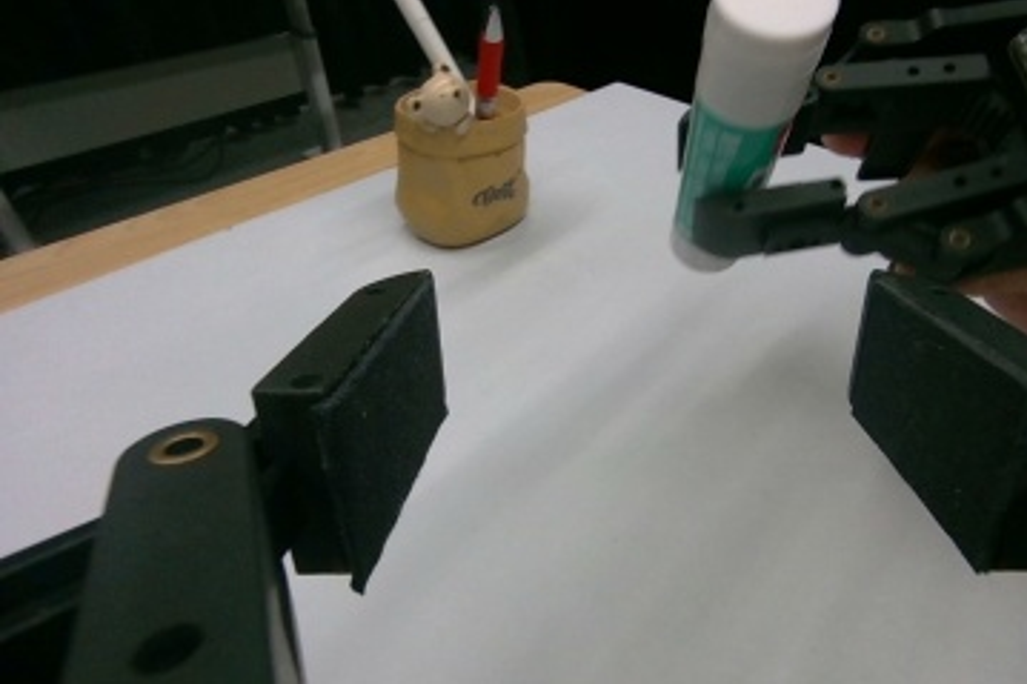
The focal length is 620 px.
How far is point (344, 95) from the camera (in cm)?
217.7
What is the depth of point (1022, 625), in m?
0.22
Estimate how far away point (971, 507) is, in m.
0.08
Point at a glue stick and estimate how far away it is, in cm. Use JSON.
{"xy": [765, 32], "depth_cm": 13.1}
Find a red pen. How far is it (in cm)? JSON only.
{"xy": [490, 38], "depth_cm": 30.3}
